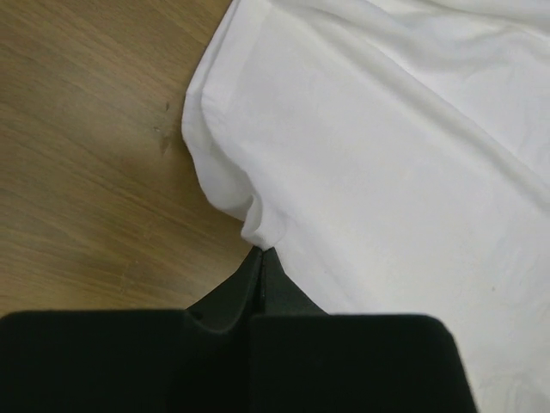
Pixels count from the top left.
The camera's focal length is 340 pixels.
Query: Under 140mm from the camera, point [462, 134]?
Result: No
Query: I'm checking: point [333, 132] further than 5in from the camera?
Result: Yes
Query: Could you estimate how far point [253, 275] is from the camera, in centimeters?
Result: 10.7cm
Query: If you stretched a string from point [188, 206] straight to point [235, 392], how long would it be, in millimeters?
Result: 188mm
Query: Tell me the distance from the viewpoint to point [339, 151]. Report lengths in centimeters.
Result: 27.7cm
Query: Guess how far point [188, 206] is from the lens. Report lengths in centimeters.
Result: 23.8cm
